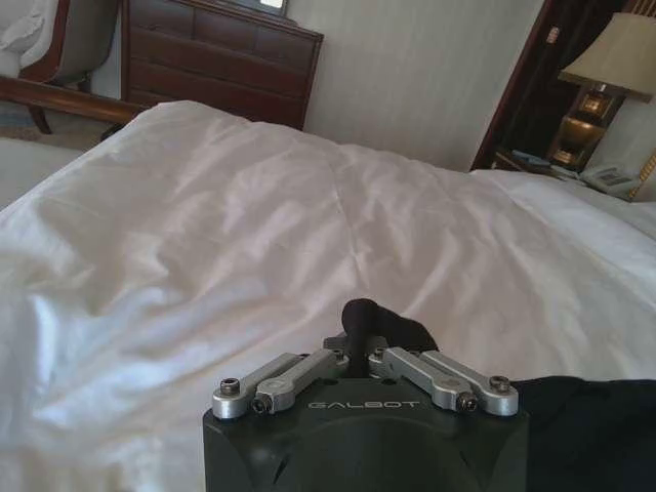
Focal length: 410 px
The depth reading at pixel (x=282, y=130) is 1.166 meters.
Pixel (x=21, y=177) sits 0.939 meters from the camera.
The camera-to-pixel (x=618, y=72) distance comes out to 1.813 meters.
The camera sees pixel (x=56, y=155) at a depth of 1.087 meters.
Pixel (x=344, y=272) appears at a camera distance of 0.591 meters.
